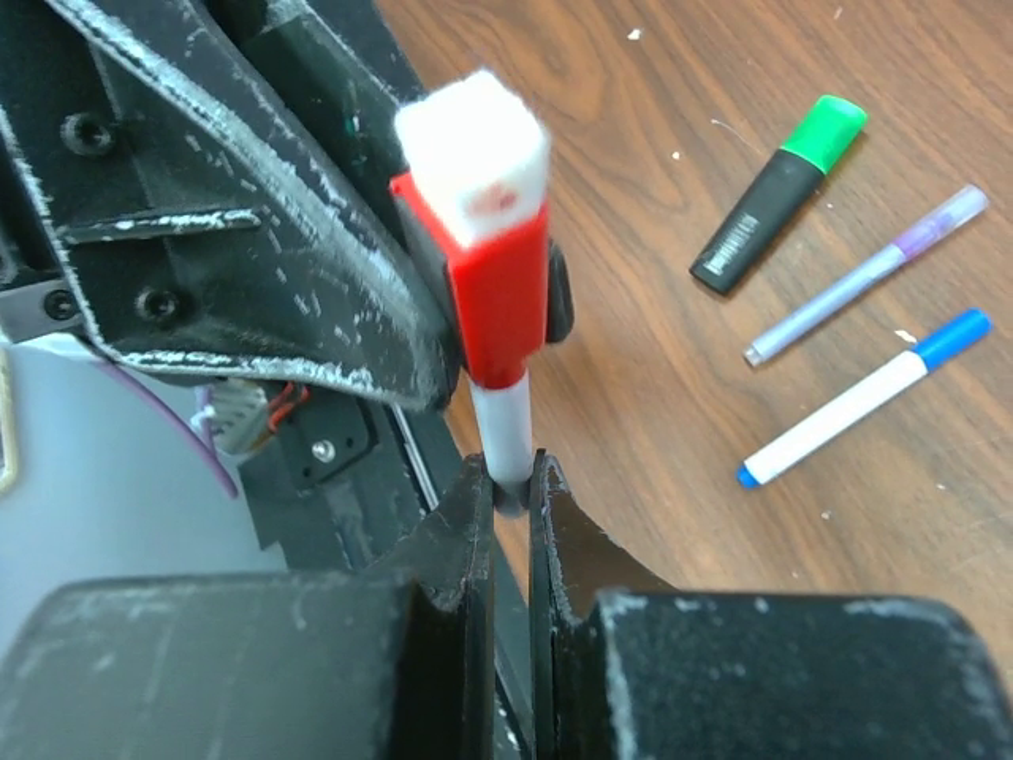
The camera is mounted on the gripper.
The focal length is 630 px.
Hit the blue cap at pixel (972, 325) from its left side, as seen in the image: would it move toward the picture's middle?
no
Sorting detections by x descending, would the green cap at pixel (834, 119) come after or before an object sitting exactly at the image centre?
before
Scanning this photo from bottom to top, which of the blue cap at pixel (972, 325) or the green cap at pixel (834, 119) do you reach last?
the green cap
